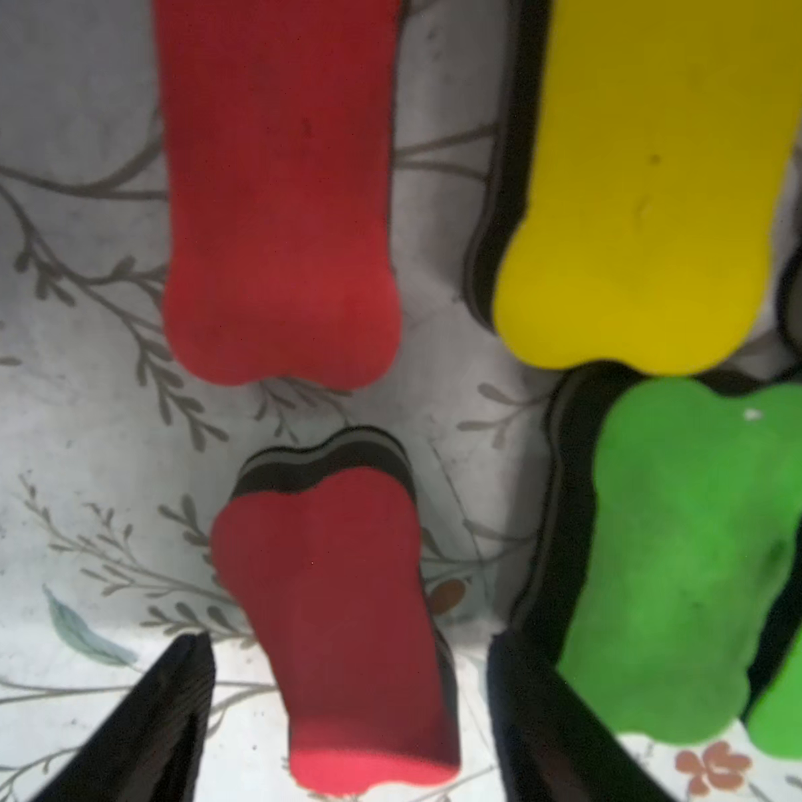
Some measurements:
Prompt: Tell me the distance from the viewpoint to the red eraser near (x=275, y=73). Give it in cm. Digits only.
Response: 5.7

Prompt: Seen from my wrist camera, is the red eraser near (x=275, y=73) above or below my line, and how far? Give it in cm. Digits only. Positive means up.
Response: 9.7

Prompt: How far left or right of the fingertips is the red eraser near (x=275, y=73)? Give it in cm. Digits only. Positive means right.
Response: -0.9

